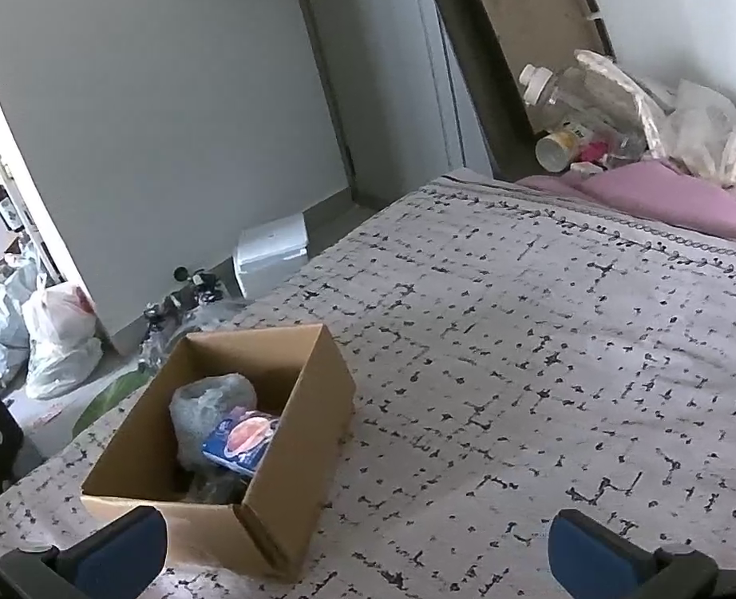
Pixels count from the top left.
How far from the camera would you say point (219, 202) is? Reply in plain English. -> I'd estimate 5.3 feet.
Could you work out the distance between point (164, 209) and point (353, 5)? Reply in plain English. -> About 2.4 feet, straight-line.
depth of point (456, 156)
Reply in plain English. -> Somewhere near 5.0 feet.
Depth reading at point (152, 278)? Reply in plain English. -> Looks like 5.1 feet.
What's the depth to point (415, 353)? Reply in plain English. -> Around 1.9 feet.
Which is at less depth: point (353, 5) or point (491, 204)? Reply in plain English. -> Should be point (491, 204).
